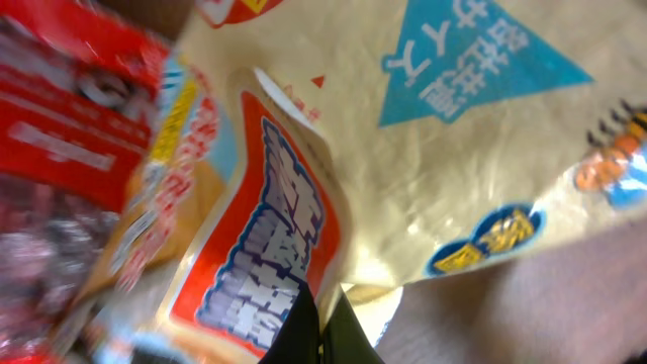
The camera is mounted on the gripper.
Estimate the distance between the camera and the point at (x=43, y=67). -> 0.143 m.
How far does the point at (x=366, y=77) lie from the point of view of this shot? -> 0.216 m.
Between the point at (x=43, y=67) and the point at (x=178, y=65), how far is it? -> 0.055 m.
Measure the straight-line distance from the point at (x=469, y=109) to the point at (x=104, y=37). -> 0.232 m.
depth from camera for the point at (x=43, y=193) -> 0.151 m.
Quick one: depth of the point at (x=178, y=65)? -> 0.167 m.
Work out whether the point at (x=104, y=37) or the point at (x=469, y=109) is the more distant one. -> The point at (x=469, y=109).
